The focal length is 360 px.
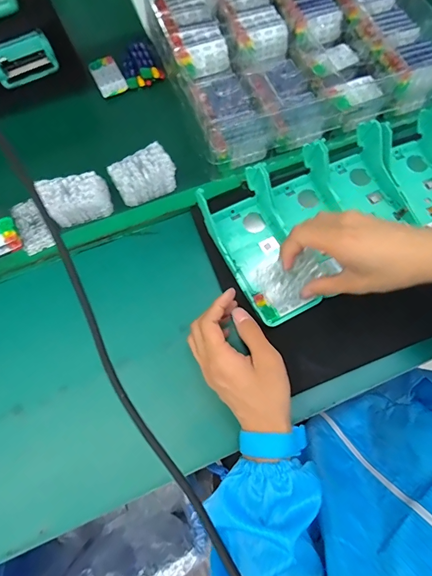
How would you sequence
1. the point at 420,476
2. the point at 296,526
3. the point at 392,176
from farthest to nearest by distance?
1. the point at 392,176
2. the point at 420,476
3. the point at 296,526

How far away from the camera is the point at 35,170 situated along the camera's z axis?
0.573m

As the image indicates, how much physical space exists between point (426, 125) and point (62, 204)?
1.468 feet

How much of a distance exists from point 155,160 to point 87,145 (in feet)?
0.778

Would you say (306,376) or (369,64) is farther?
(369,64)

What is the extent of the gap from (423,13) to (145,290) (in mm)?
514

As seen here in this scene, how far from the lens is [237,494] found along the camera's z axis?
0.312 m

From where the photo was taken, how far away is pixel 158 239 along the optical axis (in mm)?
459

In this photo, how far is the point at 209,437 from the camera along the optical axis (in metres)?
0.455

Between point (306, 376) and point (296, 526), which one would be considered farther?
point (306, 376)

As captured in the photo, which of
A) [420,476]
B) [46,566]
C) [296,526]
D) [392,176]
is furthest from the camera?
[46,566]

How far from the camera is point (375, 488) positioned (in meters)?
0.359

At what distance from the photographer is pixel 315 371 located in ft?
1.268

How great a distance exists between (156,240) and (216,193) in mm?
96

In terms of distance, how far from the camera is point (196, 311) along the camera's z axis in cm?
48.2

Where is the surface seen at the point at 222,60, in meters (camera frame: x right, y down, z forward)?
(0.009, -0.289, 0.446)

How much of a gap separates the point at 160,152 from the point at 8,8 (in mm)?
275

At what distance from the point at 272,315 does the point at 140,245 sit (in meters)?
0.189

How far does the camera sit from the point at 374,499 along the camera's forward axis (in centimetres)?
34.8

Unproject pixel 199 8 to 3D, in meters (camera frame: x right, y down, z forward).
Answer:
(-0.022, -0.367, 0.460)

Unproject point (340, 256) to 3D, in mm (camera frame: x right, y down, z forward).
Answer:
(109, -28, 307)

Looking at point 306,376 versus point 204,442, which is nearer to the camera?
point 306,376

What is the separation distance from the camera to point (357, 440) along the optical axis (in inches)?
16.74
